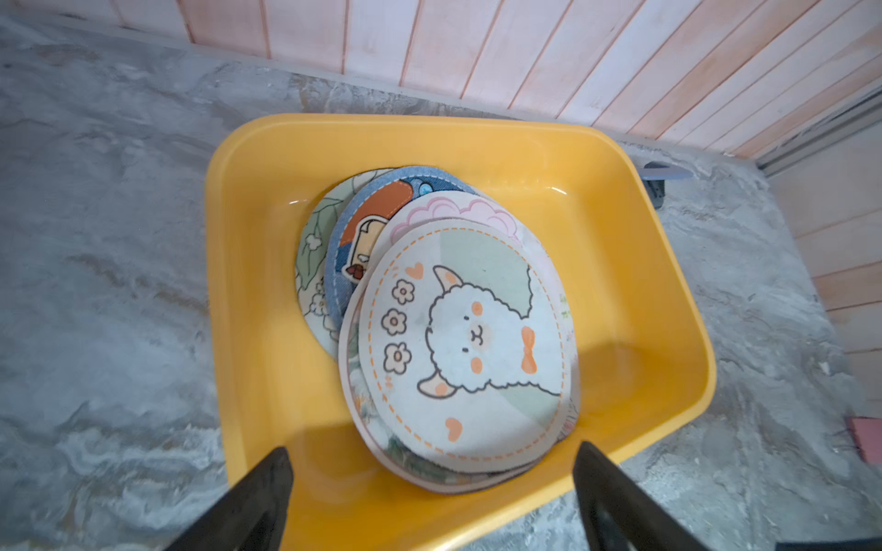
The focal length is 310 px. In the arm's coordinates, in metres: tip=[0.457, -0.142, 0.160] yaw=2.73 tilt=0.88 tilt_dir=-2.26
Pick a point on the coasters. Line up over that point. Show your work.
Coasters: at (462, 342)
Where the gripper would land: (376, 428)
Error right in the image ≈ 0.061 m
Error up in the image ≈ 0.054 m
Image right, in the arm's axes = (cos(yaw), sin(yaw)) = (cos(2.73), sin(2.73)) = (-0.916, 0.400)
Image up, in the arm's axes = (-sin(yaw), cos(yaw)) = (-0.400, -0.916)
Move = error right * image right + error up * image up = 0.061 * (-0.916, 0.400) + 0.054 * (-0.400, -0.916) = (-0.077, -0.025) m
Goal = tip + move = (0.457, -0.142) + (-0.077, -0.025) = (0.380, -0.167) m
Distance to move = sqrt((-0.077)^2 + (-0.025)^2) = 0.081 m
Lined up to begin with (within 0.02 m)? 0.081 >= 0.02, so no
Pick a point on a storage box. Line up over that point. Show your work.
Storage box: at (621, 267)
Where the gripper would land: (376, 428)
Error right in the image ≈ 0.229 m
Error up in the image ≈ 0.130 m
Image right, in the arm's axes = (cos(yaw), sin(yaw)) = (cos(2.73), sin(2.73)) = (-0.916, 0.400)
Image up, in the arm's axes = (-sin(yaw), cos(yaw)) = (-0.400, -0.916)
Move = error right * image right + error up * image up = 0.229 * (-0.916, 0.400) + 0.130 * (-0.400, -0.916) = (-0.262, -0.027) m
Goal = tip + move = (0.457, -0.142) + (-0.262, -0.027) = (0.195, -0.169) m
Distance to move = sqrt((-0.262)^2 + (-0.027)^2) = 0.263 m
Lined up to begin with (within 0.02 m)? 0.263 >= 0.02, so no
